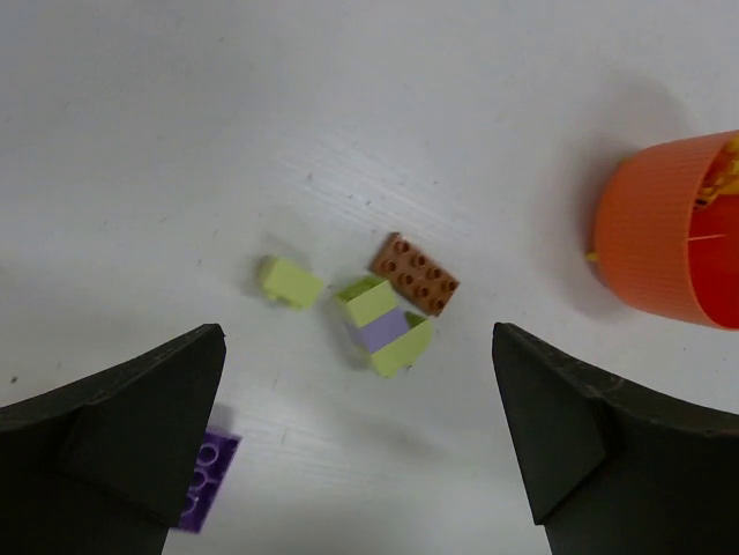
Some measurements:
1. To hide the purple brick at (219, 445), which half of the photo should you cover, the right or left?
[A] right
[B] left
[B] left
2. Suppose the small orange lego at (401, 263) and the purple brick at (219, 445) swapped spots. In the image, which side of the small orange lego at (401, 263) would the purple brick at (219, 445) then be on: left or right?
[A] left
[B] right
[B] right
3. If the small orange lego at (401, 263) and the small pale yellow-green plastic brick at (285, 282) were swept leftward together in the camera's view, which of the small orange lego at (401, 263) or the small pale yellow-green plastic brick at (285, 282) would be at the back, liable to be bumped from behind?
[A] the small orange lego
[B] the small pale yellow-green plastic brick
[A] the small orange lego
